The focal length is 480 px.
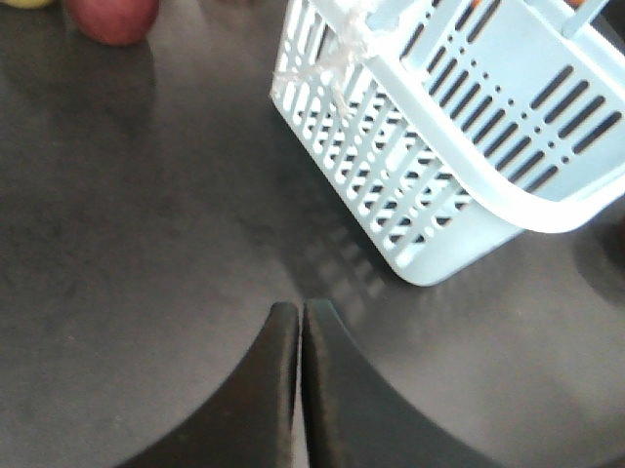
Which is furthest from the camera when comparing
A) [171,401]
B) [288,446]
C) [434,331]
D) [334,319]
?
[434,331]

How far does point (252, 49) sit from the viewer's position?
47.9 centimetres

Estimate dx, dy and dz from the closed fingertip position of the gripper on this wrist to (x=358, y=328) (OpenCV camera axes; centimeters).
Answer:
(4.2, 5.2, 22.9)

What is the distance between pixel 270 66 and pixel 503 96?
21.5cm

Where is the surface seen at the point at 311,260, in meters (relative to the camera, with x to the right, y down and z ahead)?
(0.009, 0.035, 0.368)

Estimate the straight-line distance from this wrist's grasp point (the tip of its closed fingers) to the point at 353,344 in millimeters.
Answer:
28

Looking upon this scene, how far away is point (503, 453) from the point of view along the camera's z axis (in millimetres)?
329

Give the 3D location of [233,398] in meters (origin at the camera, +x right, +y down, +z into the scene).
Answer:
(-0.010, 0.029, 0.076)

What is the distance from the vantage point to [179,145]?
391mm

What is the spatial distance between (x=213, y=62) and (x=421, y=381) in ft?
1.08

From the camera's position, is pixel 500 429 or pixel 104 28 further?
pixel 104 28

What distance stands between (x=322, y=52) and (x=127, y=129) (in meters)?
0.17

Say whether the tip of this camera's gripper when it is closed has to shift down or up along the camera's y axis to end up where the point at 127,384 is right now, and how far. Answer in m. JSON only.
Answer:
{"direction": "down", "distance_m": 0.070}

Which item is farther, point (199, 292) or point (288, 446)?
point (199, 292)

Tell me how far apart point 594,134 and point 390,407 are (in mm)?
393

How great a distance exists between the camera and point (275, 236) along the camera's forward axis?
37.1cm

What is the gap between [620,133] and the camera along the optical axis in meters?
0.35

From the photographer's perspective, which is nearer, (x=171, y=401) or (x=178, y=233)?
(x=171, y=401)

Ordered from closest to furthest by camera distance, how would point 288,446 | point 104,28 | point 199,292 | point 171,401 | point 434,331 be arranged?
point 288,446, point 171,401, point 199,292, point 434,331, point 104,28

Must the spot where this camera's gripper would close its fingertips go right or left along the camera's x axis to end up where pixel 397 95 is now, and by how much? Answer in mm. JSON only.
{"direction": "right", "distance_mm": 56}

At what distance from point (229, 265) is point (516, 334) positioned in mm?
231

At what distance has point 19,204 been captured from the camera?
330 millimetres

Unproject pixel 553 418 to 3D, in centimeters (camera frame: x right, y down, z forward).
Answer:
(18.3, 14.8, 35.3)

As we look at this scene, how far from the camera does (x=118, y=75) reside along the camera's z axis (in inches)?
16.26

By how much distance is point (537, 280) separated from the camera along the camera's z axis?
42.0cm

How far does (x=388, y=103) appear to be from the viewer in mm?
298

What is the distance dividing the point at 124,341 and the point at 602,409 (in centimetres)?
35.0
